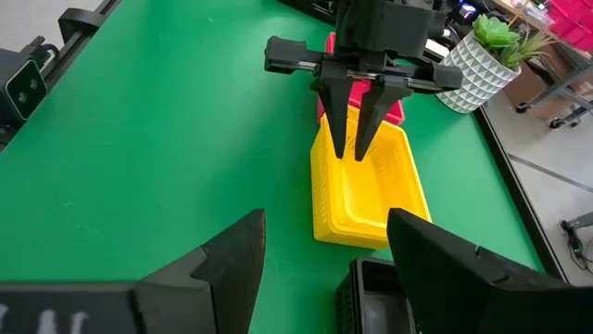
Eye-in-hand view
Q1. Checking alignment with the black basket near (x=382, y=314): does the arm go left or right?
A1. right

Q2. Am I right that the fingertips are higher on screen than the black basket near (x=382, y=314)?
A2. yes

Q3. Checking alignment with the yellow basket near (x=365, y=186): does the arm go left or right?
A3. right

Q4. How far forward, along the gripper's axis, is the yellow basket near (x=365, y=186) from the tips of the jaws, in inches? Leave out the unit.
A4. 10.3

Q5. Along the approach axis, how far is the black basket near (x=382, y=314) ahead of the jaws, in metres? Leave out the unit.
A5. 0.137

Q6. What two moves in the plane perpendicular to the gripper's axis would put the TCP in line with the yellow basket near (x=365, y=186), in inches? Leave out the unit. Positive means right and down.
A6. (3.0, 4.1)

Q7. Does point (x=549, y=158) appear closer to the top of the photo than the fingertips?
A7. yes

